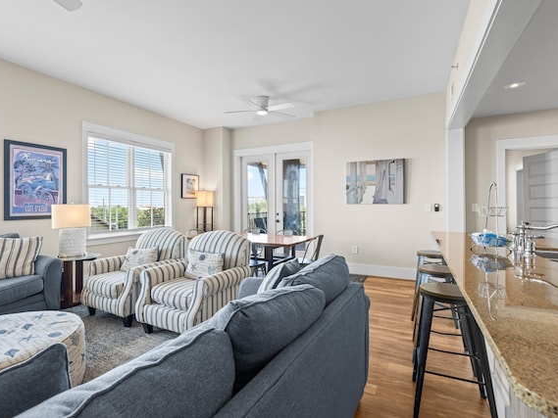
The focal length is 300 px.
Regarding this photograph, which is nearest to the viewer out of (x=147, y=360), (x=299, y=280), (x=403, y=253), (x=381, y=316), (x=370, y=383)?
(x=147, y=360)

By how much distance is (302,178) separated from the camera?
5.78 m

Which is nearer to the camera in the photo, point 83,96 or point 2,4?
point 2,4

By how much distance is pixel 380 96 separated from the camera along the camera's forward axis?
4.61 metres

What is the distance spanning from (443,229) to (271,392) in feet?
14.6

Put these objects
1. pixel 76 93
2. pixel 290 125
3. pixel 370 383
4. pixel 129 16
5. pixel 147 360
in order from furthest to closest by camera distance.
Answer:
pixel 290 125, pixel 76 93, pixel 129 16, pixel 370 383, pixel 147 360

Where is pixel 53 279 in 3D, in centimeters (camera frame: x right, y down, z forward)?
(-226, 71, 298)

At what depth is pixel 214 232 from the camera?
3197 mm

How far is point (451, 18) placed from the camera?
2.68 meters

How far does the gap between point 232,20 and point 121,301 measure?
9.02 feet

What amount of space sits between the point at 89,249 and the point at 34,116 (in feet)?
5.93

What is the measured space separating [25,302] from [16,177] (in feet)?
5.02

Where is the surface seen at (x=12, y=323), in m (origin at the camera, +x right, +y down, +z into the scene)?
(-1.75, 0.75, 1.95)

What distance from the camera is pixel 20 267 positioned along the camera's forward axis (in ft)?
9.48

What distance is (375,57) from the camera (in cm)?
338

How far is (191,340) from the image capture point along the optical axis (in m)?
0.77

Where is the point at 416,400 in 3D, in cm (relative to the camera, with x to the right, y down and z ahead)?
(75, 105, 168)

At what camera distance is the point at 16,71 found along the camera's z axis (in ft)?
11.1

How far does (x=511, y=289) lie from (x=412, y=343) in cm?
167

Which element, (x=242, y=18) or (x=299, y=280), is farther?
(x=242, y=18)

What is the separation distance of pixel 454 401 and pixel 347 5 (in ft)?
9.68

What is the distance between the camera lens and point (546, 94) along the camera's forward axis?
3600 millimetres
